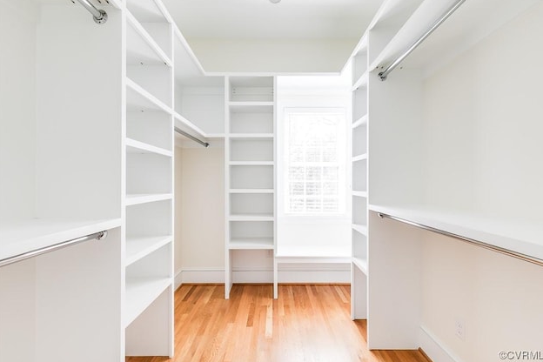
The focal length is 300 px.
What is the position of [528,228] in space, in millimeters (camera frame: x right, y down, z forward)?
(840, 155, 990)

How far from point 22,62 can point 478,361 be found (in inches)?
98.3

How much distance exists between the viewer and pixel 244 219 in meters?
3.03

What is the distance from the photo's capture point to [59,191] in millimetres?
1280

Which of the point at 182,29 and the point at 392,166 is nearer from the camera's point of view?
the point at 392,166

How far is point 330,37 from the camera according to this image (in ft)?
11.2

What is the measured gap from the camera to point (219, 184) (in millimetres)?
3461

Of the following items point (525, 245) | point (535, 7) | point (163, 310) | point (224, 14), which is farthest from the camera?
point (224, 14)

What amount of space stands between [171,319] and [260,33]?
288cm

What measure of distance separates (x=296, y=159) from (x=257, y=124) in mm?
710

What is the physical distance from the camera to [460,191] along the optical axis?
169 centimetres

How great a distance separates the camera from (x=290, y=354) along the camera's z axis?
2035mm

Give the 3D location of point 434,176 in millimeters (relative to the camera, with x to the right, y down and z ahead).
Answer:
(1047, -31, 1946)

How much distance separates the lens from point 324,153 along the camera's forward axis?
3.81 meters

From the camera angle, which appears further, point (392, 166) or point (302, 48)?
point (302, 48)

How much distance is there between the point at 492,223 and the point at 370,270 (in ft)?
3.62

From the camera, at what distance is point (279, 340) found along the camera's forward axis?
2.21 meters

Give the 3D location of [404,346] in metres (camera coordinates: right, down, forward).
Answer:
(0.91, 1.14, 2.09)

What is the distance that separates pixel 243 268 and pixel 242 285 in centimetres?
19

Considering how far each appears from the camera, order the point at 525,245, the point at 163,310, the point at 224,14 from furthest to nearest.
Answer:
the point at 224,14, the point at 163,310, the point at 525,245

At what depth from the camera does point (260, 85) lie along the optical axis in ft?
11.0

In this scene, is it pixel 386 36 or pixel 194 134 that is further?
pixel 194 134

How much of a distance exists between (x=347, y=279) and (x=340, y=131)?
176 cm
